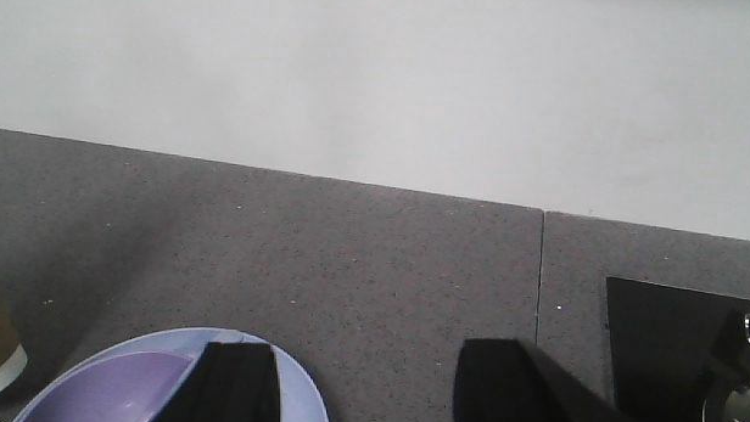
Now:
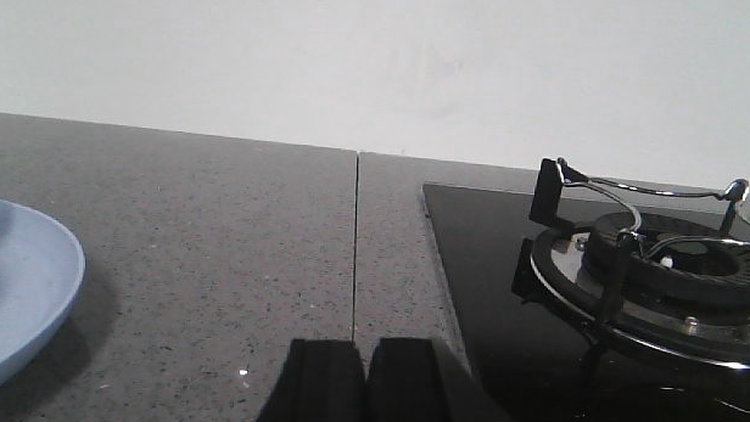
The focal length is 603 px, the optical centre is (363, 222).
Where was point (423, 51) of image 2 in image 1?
[620, 127]
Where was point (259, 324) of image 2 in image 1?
out of view
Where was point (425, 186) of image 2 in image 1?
[609, 279]
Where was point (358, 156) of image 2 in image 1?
[544, 220]
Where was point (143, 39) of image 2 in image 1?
[352, 112]
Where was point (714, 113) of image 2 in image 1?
out of view
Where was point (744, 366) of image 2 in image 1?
out of view
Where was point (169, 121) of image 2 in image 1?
[372, 176]
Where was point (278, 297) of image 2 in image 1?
out of view
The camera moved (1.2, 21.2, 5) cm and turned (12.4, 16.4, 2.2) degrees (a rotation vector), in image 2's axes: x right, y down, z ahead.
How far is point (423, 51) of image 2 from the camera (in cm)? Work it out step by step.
Match in image 1: (620, 127)
Lens distortion: small
Without the rotation = (620, 127) rotated by (-12.4, -16.4, -2.2) degrees = (430, 255)
Parallax in y = 255 − 51 = 204 px
Pixels from centre = 255 − 222 = 33 px
Depth = (focal length × move down − pixels from centre × move ahead) / parallax = (603 × 21.2 − 33 × 5) / 204 = (12783.6 − 165) / 204 = 12618.6 / 204 = 61.9 cm
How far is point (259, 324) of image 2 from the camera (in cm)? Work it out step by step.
Match in image 1: out of view, so can't triangulate
Depth ≈ 33.0 cm
